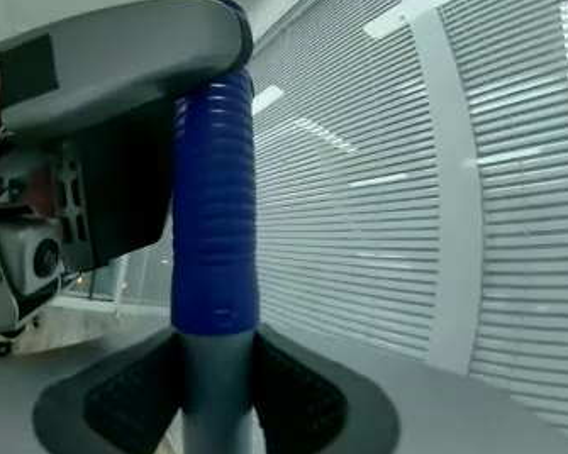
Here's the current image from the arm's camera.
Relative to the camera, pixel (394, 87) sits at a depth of 70 centimeters.
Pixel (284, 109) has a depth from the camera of 109 centimeters.
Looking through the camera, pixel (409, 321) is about 60 centimeters away.
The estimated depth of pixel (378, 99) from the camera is 73 centimeters.
